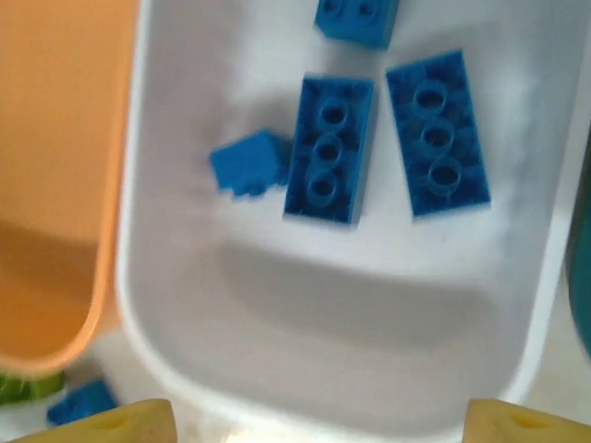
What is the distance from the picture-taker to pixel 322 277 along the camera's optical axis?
0.744 feet

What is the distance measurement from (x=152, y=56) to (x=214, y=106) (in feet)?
0.15

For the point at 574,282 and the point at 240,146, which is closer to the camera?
the point at 574,282

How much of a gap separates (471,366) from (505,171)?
8.7cm

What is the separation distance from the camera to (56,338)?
234 mm

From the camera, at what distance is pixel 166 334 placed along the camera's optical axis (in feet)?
0.66

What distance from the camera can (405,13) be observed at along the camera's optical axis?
0.689ft

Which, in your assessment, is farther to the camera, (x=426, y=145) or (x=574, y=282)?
(x=426, y=145)

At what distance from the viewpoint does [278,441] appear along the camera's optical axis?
0.789 ft

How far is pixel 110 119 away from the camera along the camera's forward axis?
0.27m

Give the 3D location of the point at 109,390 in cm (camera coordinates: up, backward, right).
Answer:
(-10.2, -27.5, -11.2)

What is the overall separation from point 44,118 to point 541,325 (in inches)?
11.21

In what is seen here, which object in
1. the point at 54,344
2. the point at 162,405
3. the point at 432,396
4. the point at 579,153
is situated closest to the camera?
the point at 162,405

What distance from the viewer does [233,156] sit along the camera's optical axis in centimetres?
20.8

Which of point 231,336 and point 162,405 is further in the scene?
point 231,336

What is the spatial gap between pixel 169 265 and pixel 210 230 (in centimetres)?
3.1

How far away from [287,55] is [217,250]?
10.3 centimetres

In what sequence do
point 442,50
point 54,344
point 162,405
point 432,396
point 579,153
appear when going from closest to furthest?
point 162,405 < point 579,153 < point 432,396 < point 442,50 < point 54,344

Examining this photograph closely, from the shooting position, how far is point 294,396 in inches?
7.07

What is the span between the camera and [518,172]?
18.9 centimetres

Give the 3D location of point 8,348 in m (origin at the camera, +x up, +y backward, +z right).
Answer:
(-0.062, -0.223, -0.138)

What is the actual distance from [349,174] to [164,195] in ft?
0.27

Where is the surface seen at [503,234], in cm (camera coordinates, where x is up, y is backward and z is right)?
(-0.5, -19.3, 9.0)
